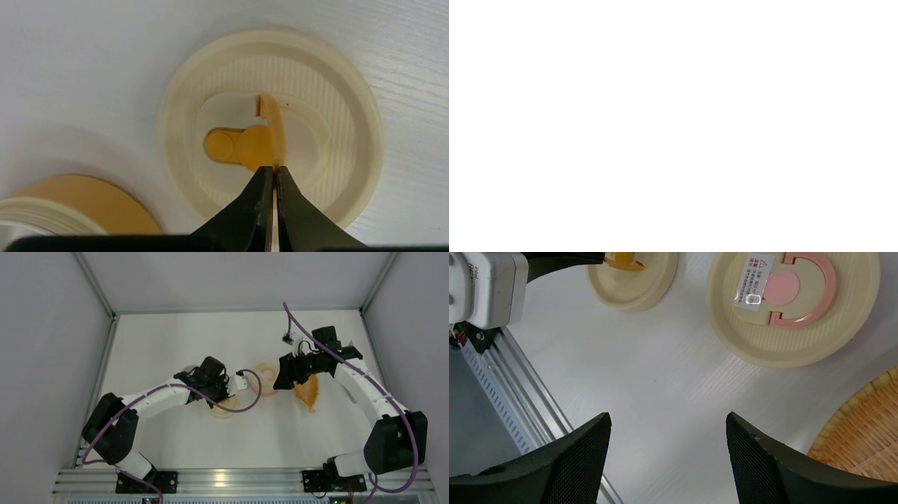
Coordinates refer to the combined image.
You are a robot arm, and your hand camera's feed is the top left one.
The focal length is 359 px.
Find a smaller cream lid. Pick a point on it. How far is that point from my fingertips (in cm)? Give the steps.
Where the fingertips would meet: pixel (272, 176), depth ≈ 14.9 cm
Smaller cream lid: pixel (339, 129), depth ≈ 18.3 cm
Forward = object depth − fingertip depth = 18.3 − 14.9 = 3.4 cm
Right of the fingertips ≈ 3.4 cm
Down from the fingertips ≈ -1.9 cm
Distance = √(forward² + right² + down²) = √(3.4² + 3.4² + (-1.9)²) = 5.2 cm
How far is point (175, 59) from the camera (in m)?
0.19
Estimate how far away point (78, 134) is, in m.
0.21
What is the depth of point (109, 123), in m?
0.21
